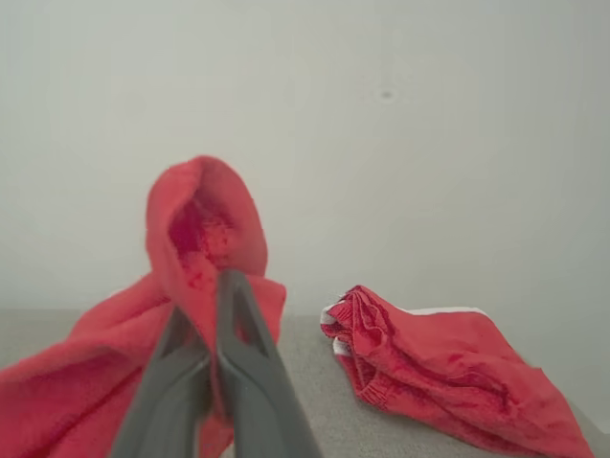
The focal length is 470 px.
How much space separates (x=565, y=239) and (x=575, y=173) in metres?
0.08

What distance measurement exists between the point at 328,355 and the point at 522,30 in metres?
0.42

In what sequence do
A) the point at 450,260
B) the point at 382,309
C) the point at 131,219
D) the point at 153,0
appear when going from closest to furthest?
the point at 382,309 → the point at 153,0 → the point at 131,219 → the point at 450,260

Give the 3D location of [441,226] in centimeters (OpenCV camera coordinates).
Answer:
(16.6, -0.2, 61.2)

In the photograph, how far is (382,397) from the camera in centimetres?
32.0

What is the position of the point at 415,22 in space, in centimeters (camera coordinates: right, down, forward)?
(11.5, -22.0, 54.6)

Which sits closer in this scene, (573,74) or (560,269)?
(573,74)

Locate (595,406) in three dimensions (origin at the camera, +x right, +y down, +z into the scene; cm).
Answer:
(42.4, 26.2, 72.4)

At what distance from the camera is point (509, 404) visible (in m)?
0.31

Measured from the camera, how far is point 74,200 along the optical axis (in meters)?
0.54

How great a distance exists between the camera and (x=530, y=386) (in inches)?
12.73

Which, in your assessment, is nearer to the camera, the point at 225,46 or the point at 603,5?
the point at 225,46

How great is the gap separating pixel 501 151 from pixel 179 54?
38.6 cm

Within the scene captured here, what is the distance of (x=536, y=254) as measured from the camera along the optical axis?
2.099 feet

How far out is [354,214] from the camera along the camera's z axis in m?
0.59

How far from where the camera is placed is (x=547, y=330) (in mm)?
674

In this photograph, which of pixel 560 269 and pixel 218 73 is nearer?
pixel 218 73

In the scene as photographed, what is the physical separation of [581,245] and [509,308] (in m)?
0.11

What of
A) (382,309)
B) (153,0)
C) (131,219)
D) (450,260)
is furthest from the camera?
(450,260)

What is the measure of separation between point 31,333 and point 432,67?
1.630 ft

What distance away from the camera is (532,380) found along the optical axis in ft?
1.09

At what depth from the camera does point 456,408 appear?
313mm

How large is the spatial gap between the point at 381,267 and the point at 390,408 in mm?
309
